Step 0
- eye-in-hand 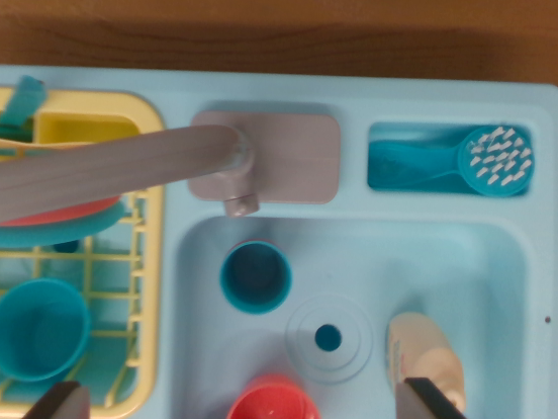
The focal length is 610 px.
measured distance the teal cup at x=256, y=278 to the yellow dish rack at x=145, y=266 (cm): 9
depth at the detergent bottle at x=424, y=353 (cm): 34
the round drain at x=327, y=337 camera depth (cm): 41
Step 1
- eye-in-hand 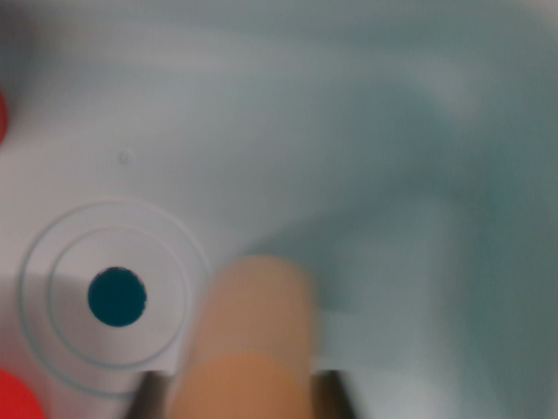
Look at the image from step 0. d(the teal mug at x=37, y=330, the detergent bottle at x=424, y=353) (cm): 24
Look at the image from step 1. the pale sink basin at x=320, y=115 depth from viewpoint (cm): 18
